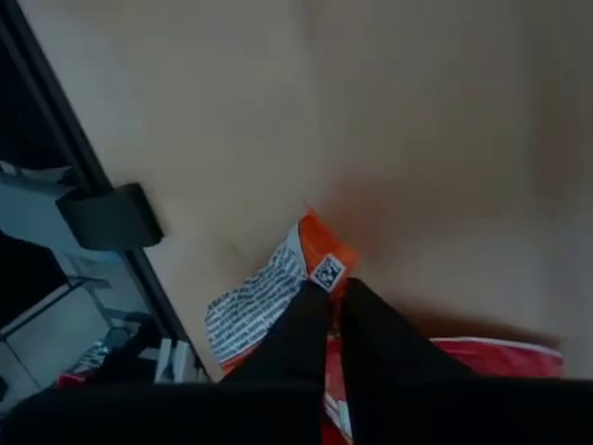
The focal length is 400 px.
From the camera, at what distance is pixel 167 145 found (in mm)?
137

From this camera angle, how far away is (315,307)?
8.6 cm

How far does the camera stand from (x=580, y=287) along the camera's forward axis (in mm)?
97

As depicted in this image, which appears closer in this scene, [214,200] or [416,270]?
[416,270]

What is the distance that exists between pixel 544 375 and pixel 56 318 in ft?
6.23

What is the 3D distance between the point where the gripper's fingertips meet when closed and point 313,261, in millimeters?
10

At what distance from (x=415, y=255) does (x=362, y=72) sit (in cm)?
5.1

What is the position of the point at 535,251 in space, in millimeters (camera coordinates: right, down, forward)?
(57, 7, 98)

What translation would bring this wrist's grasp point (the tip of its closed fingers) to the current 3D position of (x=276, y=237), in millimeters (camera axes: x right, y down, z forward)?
(-15, -14, 26)

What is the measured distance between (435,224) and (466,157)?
0.065 ft

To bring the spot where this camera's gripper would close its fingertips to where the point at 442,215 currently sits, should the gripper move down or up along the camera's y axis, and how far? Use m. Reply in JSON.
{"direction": "up", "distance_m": 0.021}

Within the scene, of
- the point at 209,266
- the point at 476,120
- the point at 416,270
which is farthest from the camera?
the point at 209,266

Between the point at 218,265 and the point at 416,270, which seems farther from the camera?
the point at 218,265

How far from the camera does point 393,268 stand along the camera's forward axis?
119 millimetres

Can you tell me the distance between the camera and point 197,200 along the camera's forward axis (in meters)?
0.14

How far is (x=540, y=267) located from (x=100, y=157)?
154 millimetres

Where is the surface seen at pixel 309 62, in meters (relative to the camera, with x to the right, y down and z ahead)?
(0.003, -0.040, 0.101)

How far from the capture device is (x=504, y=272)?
0.10m

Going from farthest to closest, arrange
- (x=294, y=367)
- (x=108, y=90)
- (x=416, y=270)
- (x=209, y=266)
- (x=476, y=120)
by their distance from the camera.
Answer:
(x=209, y=266) → (x=108, y=90) → (x=416, y=270) → (x=476, y=120) → (x=294, y=367)

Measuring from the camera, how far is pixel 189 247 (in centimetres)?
15.9

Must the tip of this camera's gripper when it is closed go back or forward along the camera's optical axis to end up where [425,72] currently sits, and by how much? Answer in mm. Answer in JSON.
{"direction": "back", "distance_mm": 20}

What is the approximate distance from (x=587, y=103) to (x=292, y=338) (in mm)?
72

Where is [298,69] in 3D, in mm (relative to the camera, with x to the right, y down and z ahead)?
(0, -39, 103)

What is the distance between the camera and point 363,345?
0.245 feet

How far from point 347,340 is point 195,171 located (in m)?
0.08

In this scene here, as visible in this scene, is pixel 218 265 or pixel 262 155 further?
pixel 218 265

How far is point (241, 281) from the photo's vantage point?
15.5 centimetres
